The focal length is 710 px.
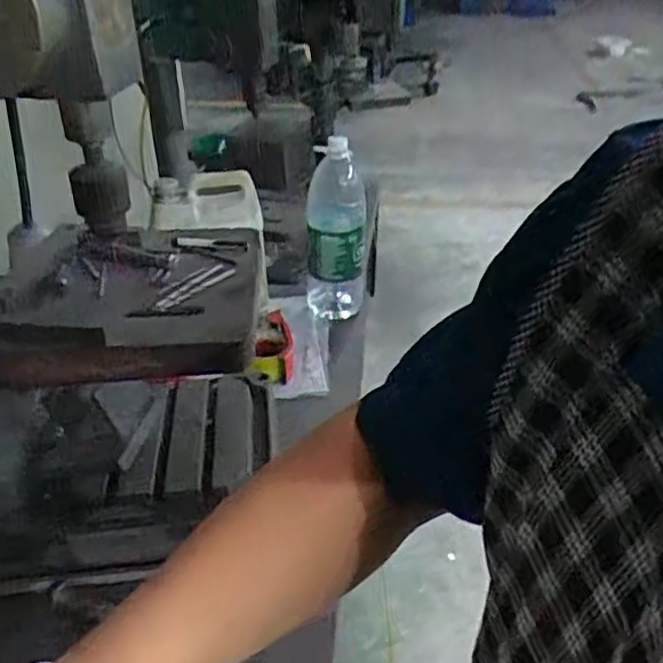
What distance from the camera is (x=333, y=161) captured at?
110.2cm

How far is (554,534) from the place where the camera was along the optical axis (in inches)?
10.32

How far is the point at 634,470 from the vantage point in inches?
9.20

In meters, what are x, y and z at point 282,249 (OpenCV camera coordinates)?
(-0.116, -0.196, 1.697)

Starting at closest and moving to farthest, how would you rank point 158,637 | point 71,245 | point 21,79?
point 158,637
point 21,79
point 71,245

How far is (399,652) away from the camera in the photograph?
1.396 m

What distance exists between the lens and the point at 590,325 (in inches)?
10.14

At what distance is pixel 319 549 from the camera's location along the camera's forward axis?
0.388 metres

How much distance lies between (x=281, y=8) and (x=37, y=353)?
1.203 metres

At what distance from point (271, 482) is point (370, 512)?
0.058m

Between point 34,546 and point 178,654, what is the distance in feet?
1.813

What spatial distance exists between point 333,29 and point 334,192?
91.0 centimetres

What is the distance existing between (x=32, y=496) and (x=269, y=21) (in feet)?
3.347

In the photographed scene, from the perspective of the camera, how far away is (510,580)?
0.288 metres

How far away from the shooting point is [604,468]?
0.245 metres

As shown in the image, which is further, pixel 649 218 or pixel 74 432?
pixel 74 432

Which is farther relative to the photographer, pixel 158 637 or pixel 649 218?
pixel 158 637

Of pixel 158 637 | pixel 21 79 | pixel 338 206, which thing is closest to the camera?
pixel 158 637

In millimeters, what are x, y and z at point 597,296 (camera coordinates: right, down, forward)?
(96, -13, 257)

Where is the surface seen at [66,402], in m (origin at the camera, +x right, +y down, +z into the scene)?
(-0.311, 0.084, 0.834)

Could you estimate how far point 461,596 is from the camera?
145.4 cm

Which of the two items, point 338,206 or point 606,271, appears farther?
point 338,206

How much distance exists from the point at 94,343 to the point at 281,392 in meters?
0.442
